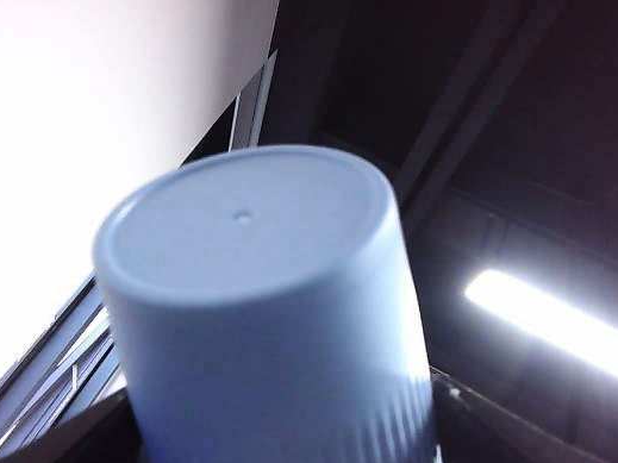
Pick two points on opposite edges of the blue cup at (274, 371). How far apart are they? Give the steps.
Actual size ≈ 6.0 cm
Endpoints: (130, 397), (424, 346)
Size in pixels = √((424 − 130)² + (397 − 346)²) = 298 px
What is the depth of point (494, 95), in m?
1.667
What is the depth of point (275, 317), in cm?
8.7
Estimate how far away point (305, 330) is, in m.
0.089
